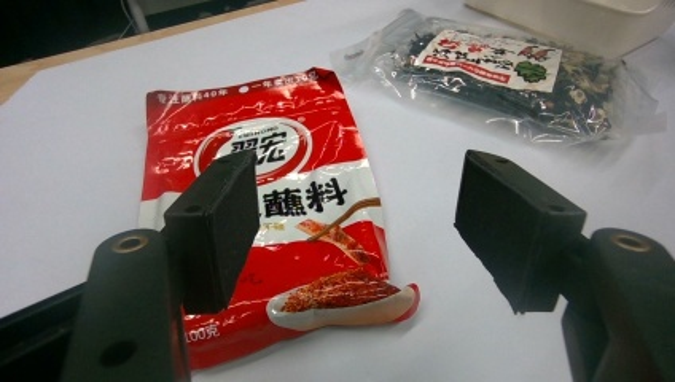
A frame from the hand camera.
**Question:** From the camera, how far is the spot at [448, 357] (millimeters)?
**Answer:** About 168 mm from the camera.

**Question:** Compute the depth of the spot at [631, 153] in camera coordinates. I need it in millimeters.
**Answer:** The depth is 273 mm.

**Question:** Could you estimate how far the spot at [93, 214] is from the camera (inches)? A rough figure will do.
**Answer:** Close to 9 in.

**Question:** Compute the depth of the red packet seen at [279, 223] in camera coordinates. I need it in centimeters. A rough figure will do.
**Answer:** Roughly 21 cm from the viewpoint.

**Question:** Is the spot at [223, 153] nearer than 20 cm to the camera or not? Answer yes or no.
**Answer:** No.

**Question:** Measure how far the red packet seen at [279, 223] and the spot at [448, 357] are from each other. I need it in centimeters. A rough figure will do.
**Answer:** The distance is about 12 cm.

